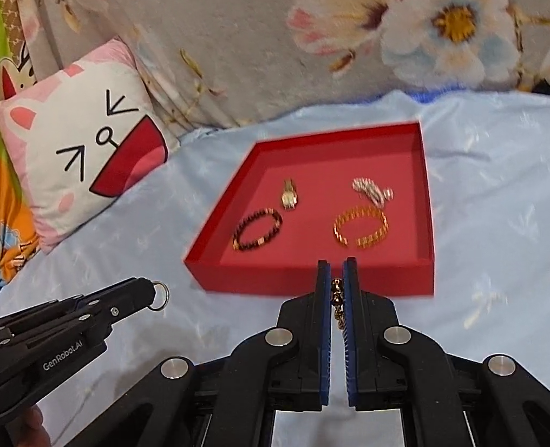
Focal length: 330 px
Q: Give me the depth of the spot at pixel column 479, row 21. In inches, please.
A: approx. 14.1 inches
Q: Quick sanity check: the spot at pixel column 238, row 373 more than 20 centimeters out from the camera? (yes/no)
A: no
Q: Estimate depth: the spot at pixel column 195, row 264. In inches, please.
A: approx. 13.1 inches
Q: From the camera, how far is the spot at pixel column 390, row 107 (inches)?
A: approx. 19.1 inches
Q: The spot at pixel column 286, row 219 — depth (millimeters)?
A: approx. 417 millimeters
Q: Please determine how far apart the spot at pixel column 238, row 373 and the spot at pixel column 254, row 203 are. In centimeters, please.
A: approx. 39.8 centimeters
